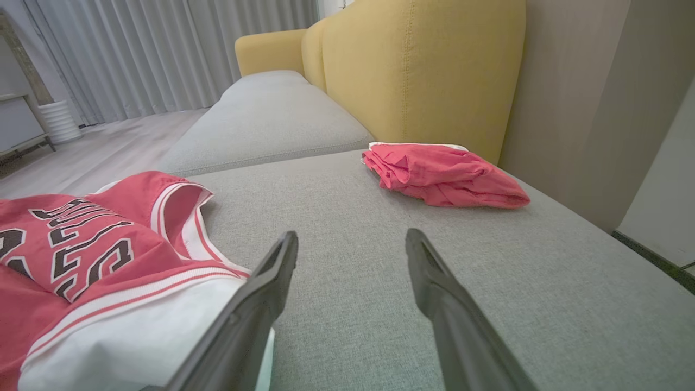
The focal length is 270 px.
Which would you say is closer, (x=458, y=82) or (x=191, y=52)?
(x=458, y=82)

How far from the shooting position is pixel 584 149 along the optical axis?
53.4 cm

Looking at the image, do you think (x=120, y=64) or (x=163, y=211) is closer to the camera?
(x=163, y=211)

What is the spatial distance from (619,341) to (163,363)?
0.279 metres

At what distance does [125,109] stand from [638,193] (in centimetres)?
442.4

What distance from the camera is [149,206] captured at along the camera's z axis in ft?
0.903

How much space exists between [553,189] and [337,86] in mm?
931

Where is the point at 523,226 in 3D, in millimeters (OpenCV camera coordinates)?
(178, 9, 269)

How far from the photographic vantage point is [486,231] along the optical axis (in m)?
0.264

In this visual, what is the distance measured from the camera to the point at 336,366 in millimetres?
168

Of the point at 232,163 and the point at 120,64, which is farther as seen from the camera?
the point at 120,64

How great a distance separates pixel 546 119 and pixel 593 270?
519mm

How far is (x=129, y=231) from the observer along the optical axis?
0.687 ft

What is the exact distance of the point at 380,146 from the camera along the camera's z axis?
14.64 inches

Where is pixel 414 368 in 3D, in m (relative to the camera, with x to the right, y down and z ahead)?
(0.041, 0.094, 0.165)

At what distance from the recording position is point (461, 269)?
0.226 m

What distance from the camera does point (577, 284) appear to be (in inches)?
8.21

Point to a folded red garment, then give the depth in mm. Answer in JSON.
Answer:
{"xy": [442, 176], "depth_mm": 274}
